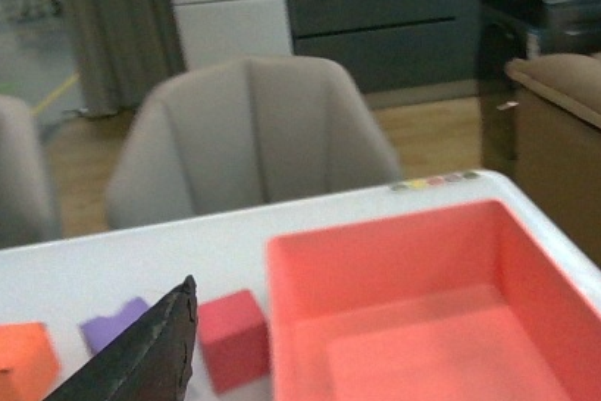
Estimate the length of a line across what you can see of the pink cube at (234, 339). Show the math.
Real size ≈ 8.1 cm
Edge pixels: (220, 297), (248, 381)
Apparent size = √((248 − 220)² + (381 − 297)²) = 89 px
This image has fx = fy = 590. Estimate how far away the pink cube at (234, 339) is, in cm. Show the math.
Depth = focal length × real size / apparent size = 590 × 8.1 / 89 = 53.7 cm
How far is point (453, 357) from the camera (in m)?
0.551
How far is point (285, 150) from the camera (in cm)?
106.8
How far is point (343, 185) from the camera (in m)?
1.053
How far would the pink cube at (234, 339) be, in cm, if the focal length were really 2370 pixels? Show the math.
Depth = focal length × real size / apparent size = 2370 × 8.1 / 89 = 215.7 cm
